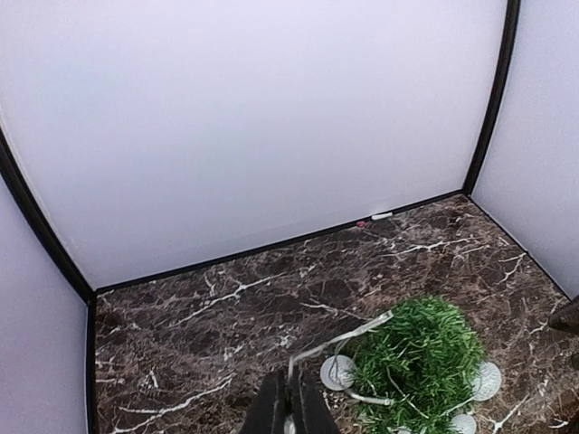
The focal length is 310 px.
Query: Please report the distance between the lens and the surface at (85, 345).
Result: Estimated at 57.4 cm.
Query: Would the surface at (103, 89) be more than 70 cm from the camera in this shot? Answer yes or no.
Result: no
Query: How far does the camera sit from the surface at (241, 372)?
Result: Somewhere near 51.6 cm.
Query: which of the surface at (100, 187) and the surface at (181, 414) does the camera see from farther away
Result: My answer is the surface at (100, 187).
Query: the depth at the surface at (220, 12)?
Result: That's 42.8 cm.
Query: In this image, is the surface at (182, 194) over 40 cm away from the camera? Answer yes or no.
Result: yes
